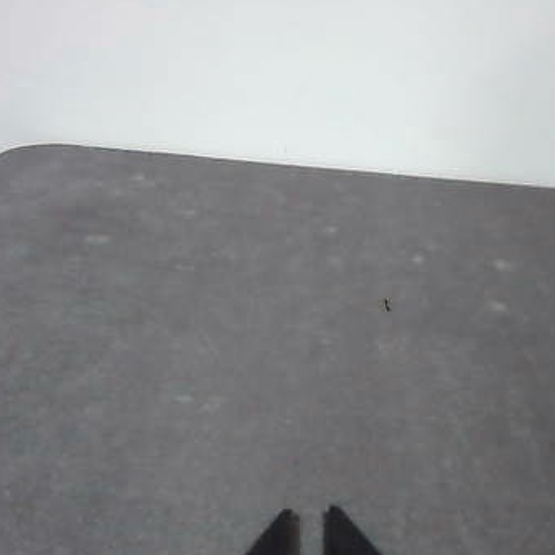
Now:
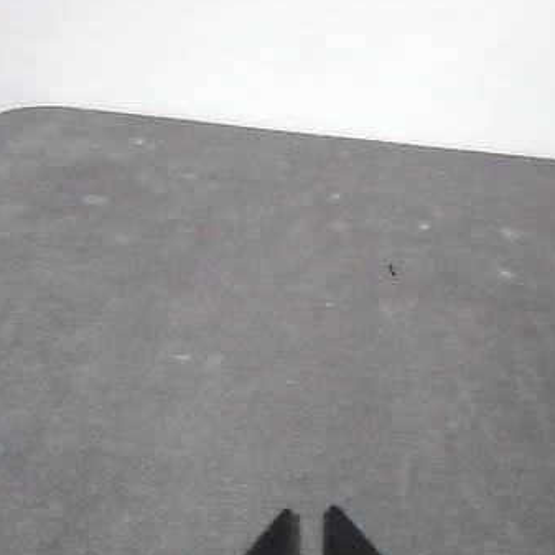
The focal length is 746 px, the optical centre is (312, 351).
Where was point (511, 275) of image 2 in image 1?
[503, 308]
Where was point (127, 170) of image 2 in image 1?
[128, 208]
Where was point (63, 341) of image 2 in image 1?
[67, 385]
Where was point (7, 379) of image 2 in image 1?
[14, 425]
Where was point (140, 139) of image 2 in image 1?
[141, 175]
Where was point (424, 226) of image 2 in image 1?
[418, 259]
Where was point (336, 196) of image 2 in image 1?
[333, 231]
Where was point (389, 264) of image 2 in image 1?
[384, 299]
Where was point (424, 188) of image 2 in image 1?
[418, 220]
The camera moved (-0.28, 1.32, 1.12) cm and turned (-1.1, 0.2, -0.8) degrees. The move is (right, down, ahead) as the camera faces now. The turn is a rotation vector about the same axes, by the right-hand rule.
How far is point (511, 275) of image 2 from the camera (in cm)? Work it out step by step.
Match in image 1: (503, 308)
Lens distortion: small
Without the rotation = (503, 308) rotated by (1.1, -0.2, 0.8) degrees = (501, 296)
Shift in y = 296 - 275 = 21 px
Pixels from centre = 296 - 351 = -55 px
Depth = (focal length * move down - pixels from centre * move ahead) / shift = (746 * 1.32 - (-55) * 1.12) / 21 = (984.72 - (-61.6)) / 21 = 1046.32 / 21 = 49.8 cm
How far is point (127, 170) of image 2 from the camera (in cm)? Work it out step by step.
Match in image 1: (128, 208)
Lens distortion: small
Without the rotation = (128, 208) rotated by (1.1, -0.2, 0.8) degrees = (127, 190)
Shift in y = 190 - 170 = 20 px
Pixels from centre = 190 - 351 = -161 px
Depth = (focal length * move down - pixels from centre * move ahead) / shift = (746 * 1.32 - (-161) * 1.12) / 20 = (984.72 - (-180.32)) / 20 = 1165.04 / 20 = 58.3 cm
